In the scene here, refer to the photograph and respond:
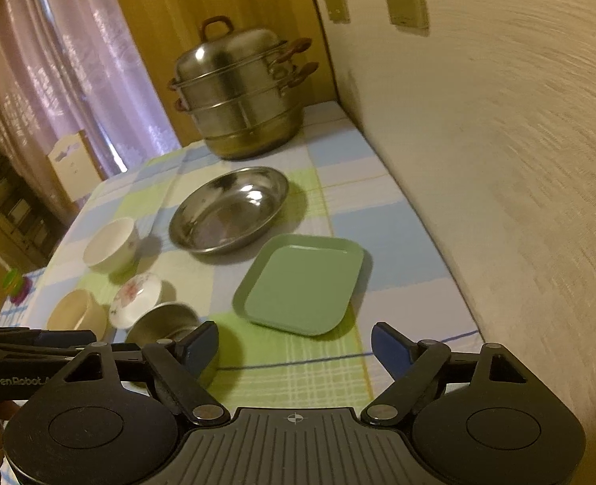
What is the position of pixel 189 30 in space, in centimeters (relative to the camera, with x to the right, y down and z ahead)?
(-29.2, -58.5, 62.0)

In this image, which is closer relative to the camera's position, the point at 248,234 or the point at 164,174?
the point at 248,234

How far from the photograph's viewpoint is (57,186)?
173.2cm

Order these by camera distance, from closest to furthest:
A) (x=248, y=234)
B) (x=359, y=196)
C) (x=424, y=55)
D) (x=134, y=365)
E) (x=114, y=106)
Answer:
1. (x=134, y=365)
2. (x=424, y=55)
3. (x=248, y=234)
4. (x=359, y=196)
5. (x=114, y=106)

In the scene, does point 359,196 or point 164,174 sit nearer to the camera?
point 359,196

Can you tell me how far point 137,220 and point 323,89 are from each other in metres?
0.621

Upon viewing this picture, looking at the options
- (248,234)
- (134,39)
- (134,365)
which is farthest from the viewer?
(134,39)

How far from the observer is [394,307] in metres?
0.301

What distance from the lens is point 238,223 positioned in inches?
18.84

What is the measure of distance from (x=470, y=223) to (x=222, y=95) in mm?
515

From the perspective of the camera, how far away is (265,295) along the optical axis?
35.8 centimetres

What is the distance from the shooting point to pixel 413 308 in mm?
294

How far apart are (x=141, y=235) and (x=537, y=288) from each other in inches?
24.80

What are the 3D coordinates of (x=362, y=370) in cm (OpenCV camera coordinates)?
(6.2, 12.1, 26.1)

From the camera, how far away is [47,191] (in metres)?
1.749

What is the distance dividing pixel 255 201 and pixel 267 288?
0.638 feet

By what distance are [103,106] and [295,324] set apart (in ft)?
6.209

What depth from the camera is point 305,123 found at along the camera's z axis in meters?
0.727

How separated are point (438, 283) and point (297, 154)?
41.0cm

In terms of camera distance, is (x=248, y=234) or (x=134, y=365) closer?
(x=134, y=365)

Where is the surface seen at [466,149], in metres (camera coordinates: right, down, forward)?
(0.145, -0.082, 0.218)

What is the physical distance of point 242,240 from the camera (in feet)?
1.309

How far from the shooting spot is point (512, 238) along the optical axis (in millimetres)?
178
